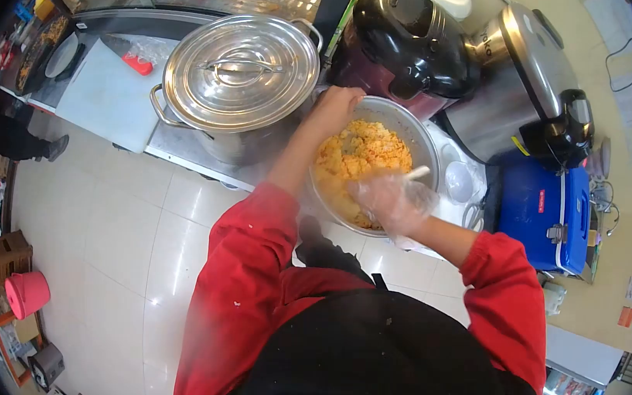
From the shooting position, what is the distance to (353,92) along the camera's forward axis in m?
0.340

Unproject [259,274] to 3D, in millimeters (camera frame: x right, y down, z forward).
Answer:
(-66, 89, 262)

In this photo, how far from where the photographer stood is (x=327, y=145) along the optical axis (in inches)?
17.68

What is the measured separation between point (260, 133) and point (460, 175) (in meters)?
0.479

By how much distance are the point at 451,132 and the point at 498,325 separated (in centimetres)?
49.6

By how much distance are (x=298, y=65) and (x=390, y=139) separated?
0.793 feet

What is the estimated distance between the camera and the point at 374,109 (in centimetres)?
40.9

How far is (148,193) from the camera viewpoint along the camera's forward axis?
1112 mm

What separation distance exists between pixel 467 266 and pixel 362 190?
19.5cm

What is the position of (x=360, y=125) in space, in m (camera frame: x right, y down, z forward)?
(0.091, -0.147, 0.468)

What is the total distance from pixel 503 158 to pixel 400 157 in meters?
0.450

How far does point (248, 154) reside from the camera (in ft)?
1.439

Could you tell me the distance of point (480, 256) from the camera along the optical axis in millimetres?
254

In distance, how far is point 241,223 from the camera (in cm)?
26.0

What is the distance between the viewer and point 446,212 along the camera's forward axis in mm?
527

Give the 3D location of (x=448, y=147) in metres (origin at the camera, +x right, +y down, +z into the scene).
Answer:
(0.344, -0.134, 0.544)

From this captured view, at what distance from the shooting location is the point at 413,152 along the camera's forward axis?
1.440ft
